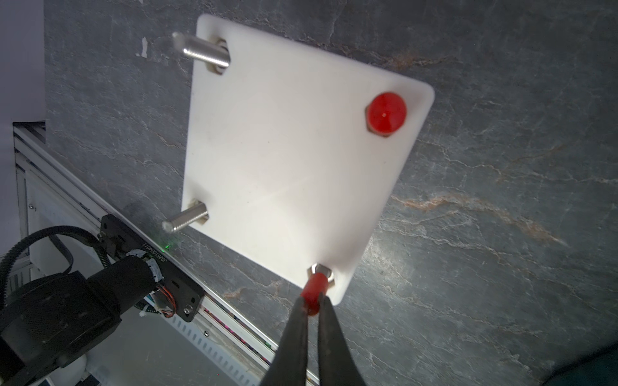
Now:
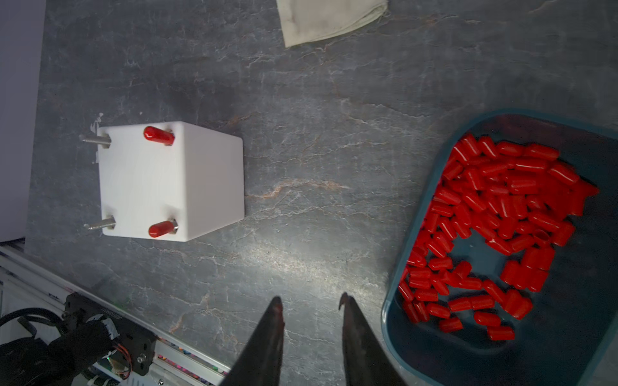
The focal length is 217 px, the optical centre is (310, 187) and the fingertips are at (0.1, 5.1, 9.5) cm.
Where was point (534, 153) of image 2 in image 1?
out of view
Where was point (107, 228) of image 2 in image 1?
[194, 221]
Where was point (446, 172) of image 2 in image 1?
out of view
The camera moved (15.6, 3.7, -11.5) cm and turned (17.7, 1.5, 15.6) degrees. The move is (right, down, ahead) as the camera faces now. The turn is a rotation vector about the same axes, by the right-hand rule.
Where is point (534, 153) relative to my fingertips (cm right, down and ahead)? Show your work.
In image 1: out of view, so can't triangulate
Estimated depth ≈ 21.6 cm
Right of the camera ≈ 22.4 cm
Down from the camera ≈ -3.1 cm
Offset = (right, down, depth) - fingertips = (22.4, -3.1, 21.6) - (0.1, 5.1, 9.5) = (22.3, -8.2, 12.1) cm
Between the fingers? no
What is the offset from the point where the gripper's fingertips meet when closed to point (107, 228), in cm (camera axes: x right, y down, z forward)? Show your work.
In image 1: (194, 221)
Lens distortion: small
Corrected for the turn = (194, 221) rotated by (-17.7, -1.5, -15.6) degrees = (196, 333)
Parallax in y = 333 - 228 = 105 px
Pixels from centre = 333 - 187 = 146 px
Depth = (focal length × move down - pixels from centre × move ahead) / parallax = (217 × 3.7 - 146 × (-11.5)) / 105 = (802.9 - (-1679)) / 105 = 2481.9 / 105 = 23.6 cm
Right of the camera ≈ -22.2 cm
Down from the camera ≈ 4.1 cm
Offset = (right, down, depth) - fingertips = (-22.2, 4.1, 23.6) - (0.1, 5.1, 9.5) = (-22.3, -1.0, 14.1) cm
Between the fingers? no
